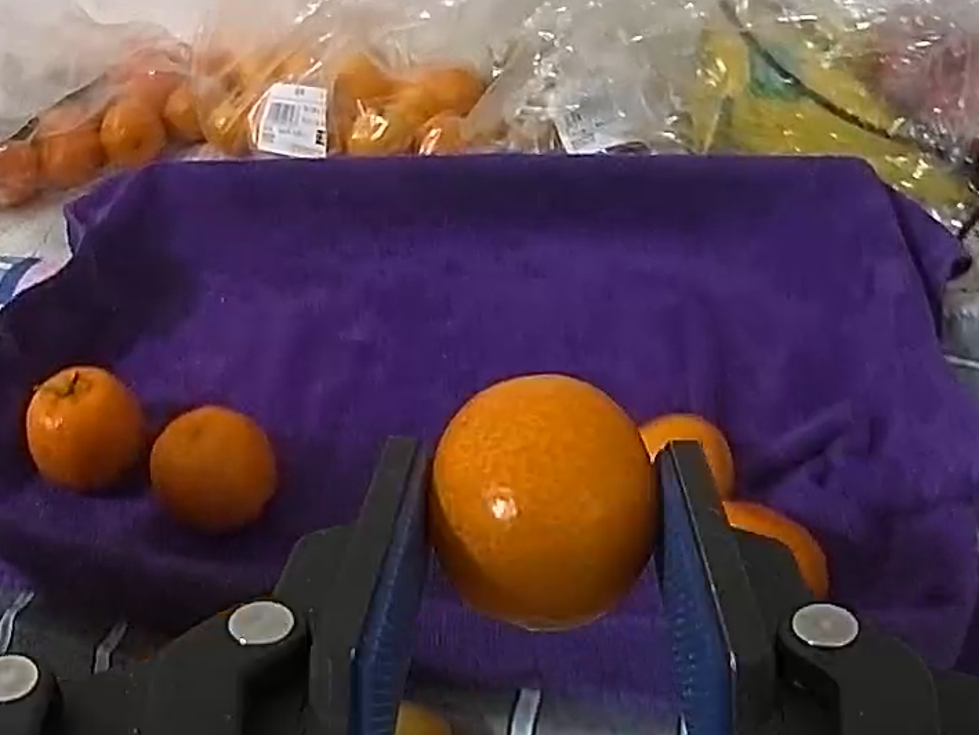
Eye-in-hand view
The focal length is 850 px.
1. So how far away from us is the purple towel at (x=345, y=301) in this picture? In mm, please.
334 mm
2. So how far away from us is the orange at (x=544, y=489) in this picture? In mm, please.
102 mm
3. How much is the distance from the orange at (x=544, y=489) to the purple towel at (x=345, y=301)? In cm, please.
24.5 cm
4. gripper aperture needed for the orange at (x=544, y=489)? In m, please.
0.029 m
